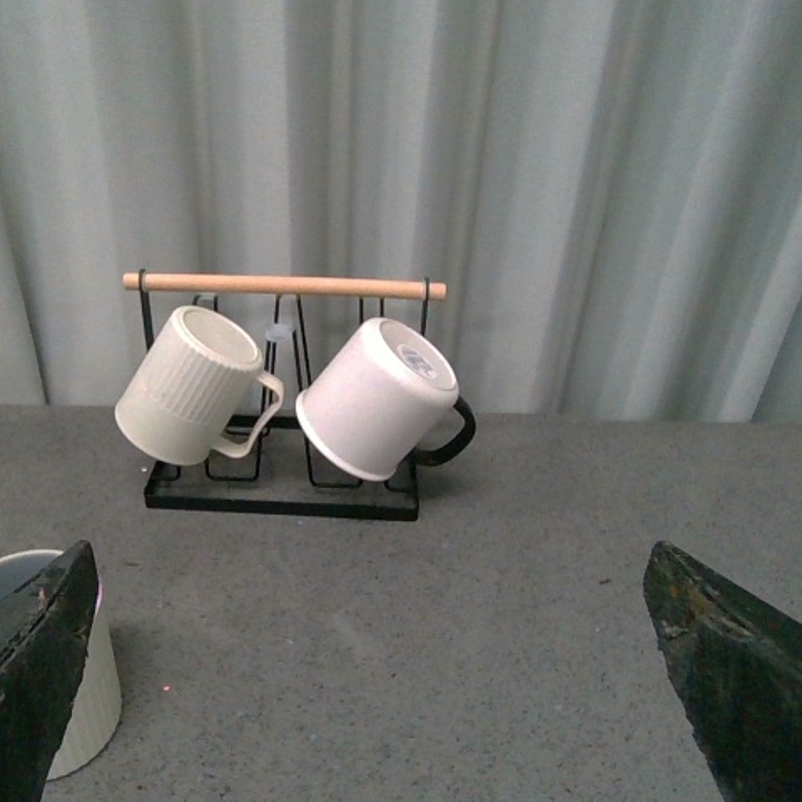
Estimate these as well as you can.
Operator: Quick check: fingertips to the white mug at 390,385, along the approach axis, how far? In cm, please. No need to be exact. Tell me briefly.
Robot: That'd be 32 centimetres.
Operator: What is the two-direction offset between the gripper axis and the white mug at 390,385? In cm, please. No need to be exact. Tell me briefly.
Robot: Move 5 centimetres to the right and 14 centimetres down.
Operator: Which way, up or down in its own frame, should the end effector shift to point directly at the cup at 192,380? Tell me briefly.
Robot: It's down.
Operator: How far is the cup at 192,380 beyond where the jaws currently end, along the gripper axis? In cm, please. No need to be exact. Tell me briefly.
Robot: Estimated 34 centimetres.
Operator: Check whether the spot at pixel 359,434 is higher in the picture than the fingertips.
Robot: Yes.
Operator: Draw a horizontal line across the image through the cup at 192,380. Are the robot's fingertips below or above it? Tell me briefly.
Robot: The robot's fingertips appear below the cup at 192,380 in the image.
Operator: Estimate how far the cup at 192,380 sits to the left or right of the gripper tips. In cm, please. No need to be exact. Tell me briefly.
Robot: About 9 centimetres to the left, I think.
